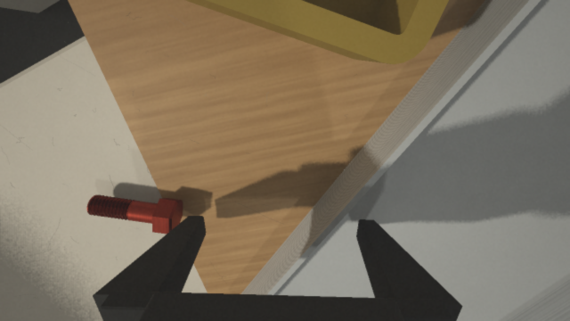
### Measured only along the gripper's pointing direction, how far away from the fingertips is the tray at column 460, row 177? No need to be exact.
9 millimeters

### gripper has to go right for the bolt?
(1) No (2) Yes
1

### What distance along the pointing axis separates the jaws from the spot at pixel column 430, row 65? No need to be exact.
12 millimeters

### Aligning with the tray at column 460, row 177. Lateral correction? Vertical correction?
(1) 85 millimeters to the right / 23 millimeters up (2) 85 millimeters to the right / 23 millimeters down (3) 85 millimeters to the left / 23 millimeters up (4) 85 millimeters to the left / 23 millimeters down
1

